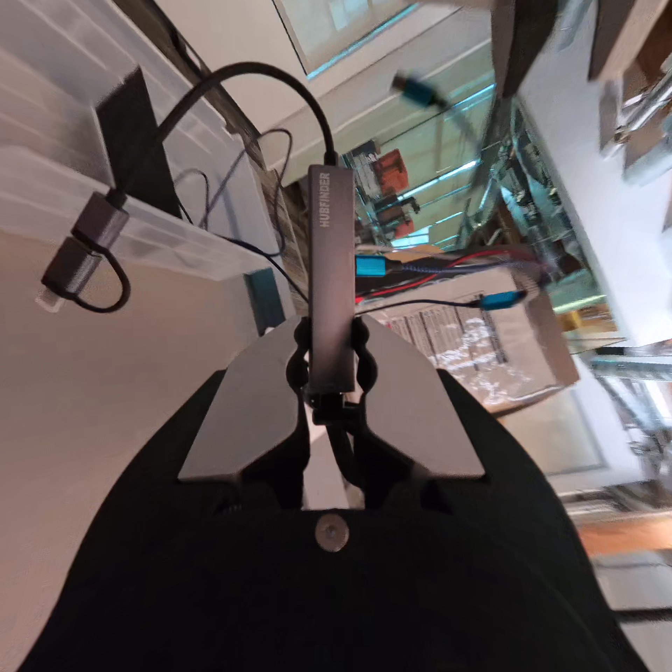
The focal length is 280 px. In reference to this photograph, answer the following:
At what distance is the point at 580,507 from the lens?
3.634 meters

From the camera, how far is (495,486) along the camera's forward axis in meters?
0.061

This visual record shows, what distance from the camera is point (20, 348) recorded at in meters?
0.199

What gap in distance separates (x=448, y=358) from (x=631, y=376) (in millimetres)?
3134

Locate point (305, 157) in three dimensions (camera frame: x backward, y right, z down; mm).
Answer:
(-3303, -359, -2093)

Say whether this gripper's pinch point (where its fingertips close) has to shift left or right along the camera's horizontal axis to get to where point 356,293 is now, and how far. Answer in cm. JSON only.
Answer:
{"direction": "right", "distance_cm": 3.6}

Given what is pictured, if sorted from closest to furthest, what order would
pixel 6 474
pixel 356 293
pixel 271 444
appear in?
pixel 271 444 < pixel 6 474 < pixel 356 293

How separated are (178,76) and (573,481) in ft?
15.430

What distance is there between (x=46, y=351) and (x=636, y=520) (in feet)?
11.286

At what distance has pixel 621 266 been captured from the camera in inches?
86.92

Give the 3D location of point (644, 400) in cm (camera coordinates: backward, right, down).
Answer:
(-263.2, 288.3, 60.3)

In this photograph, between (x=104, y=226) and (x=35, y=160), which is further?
(x=35, y=160)

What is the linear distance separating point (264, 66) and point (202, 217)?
35.2 cm

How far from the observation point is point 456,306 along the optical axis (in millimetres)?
466

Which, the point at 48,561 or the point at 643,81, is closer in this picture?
the point at 48,561

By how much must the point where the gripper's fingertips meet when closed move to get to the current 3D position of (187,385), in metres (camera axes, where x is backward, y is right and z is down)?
(-0.175, -0.167, 0.063)

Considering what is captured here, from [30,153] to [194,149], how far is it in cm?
31.3

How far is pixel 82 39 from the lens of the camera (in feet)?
0.864

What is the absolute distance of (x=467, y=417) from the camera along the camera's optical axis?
78mm

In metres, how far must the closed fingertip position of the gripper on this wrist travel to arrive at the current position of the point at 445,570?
0.111

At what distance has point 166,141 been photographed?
38.1 cm

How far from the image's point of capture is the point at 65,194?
186 mm

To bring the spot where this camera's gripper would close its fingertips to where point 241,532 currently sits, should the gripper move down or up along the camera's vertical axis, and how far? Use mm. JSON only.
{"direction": "down", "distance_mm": 42}

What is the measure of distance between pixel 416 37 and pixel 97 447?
12.706 ft

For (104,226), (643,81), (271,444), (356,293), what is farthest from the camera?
(643,81)

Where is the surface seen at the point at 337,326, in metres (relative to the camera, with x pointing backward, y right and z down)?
(-0.128, 0.001, -0.005)
